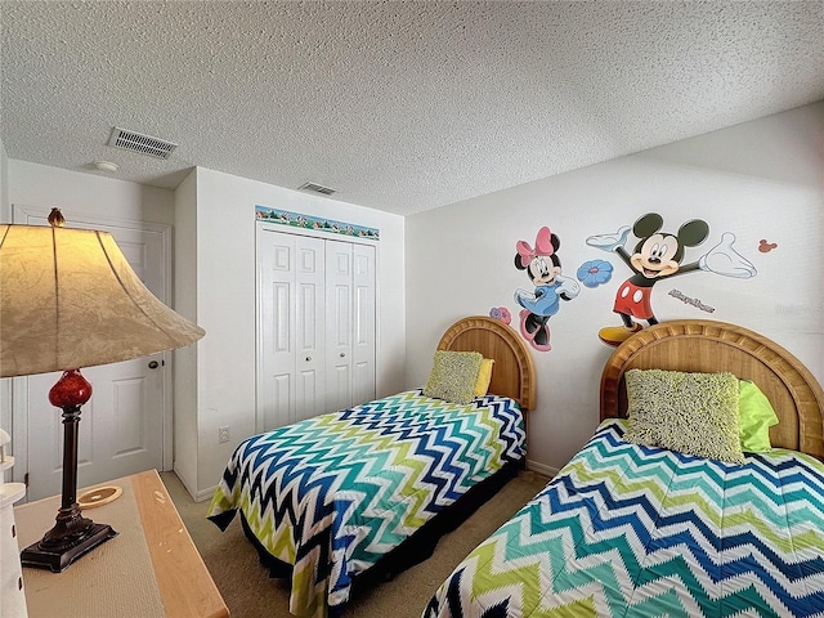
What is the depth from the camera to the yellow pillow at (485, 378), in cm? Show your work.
Edges: (489, 358), (479, 397)
Actual size across the view ≈ 33.8 cm
Size in the image = √((489 - 479)² + (397 - 358)²) = 40 px
Focal length ≈ 350 px
Distance from the camera = focal length × actual size / size in the image = 350 × 33.8 / 40 = 295.7 cm
